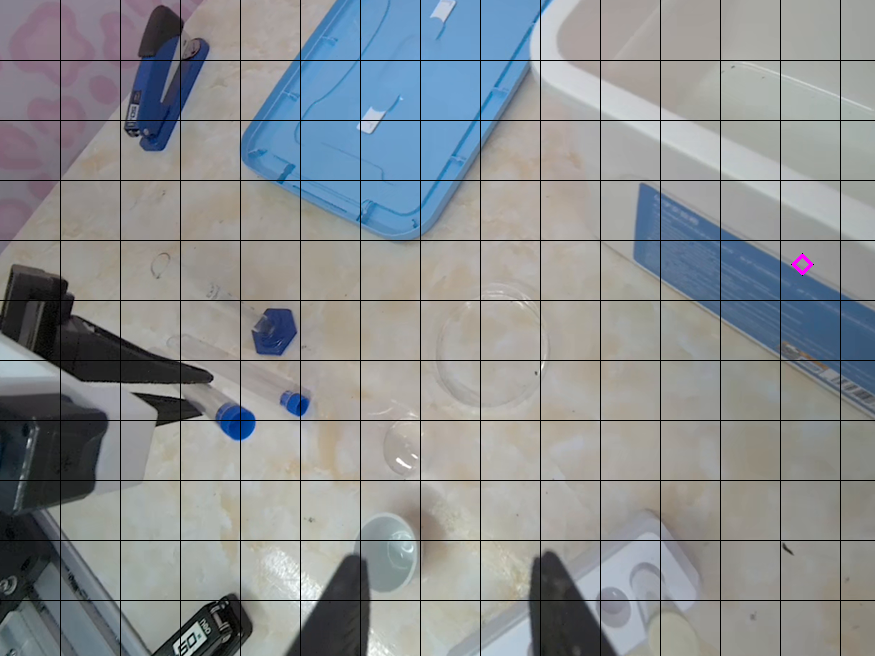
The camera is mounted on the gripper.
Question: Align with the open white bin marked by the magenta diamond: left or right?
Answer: For alignment with the open white bin marked by the magenta diamond, the direction of travel is right.

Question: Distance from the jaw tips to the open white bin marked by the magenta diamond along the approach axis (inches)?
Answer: The remaining forward travel before the fingers are even with the open white bin marked by the magenta diamond is 5.3 inches.

